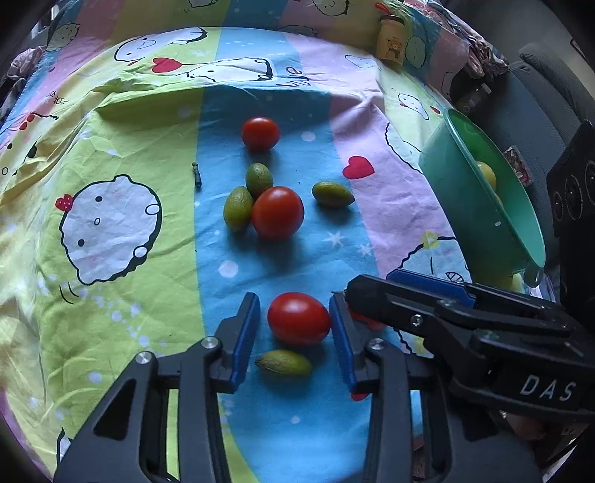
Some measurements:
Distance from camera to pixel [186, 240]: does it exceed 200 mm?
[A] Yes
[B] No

[B] No

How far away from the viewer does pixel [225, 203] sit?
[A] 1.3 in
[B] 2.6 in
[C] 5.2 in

[C] 5.2 in

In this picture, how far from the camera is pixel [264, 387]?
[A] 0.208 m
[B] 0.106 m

[B] 0.106 m

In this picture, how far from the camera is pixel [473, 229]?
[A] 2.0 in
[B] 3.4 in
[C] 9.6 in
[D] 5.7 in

[D] 5.7 in

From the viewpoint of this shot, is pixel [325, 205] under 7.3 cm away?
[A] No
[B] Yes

[A] No

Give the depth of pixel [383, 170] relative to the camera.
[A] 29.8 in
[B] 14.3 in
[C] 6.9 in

[C] 6.9 in

